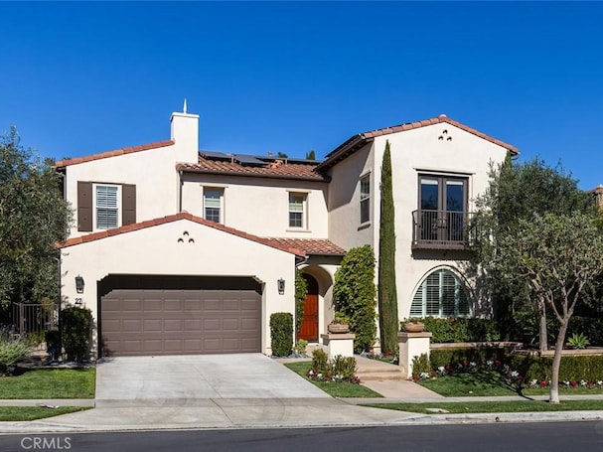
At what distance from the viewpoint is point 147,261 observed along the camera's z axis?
17.0 metres

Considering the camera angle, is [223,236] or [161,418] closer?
[161,418]

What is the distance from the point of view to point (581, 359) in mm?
15224

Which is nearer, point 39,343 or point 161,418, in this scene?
point 161,418

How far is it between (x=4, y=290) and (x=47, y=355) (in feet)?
17.1

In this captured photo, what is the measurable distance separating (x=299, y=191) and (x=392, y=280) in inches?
233

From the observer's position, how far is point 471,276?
20.3 m

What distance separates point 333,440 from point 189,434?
7.28 feet

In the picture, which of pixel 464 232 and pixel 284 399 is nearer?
pixel 284 399

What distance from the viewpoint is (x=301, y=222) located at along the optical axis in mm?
23267

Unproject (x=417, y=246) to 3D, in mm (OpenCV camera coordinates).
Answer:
(3723, 668, 19432)

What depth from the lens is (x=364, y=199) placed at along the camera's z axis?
20367 mm

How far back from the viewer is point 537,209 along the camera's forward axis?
17762mm

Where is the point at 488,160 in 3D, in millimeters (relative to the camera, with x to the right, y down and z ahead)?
(6296, -2211, 20475)

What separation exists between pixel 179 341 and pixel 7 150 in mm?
7457

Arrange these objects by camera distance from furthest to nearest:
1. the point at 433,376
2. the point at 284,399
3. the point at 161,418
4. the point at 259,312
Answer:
1. the point at 259,312
2. the point at 433,376
3. the point at 284,399
4. the point at 161,418

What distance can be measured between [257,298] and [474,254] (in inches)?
288

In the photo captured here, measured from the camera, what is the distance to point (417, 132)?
1992cm

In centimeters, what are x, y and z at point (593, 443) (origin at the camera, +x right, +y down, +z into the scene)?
(445, 331, 927)

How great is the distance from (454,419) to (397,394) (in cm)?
251

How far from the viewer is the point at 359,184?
20.8 m

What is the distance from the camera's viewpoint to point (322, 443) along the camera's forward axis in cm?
889

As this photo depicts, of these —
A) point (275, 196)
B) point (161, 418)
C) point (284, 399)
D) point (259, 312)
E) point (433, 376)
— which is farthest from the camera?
point (275, 196)
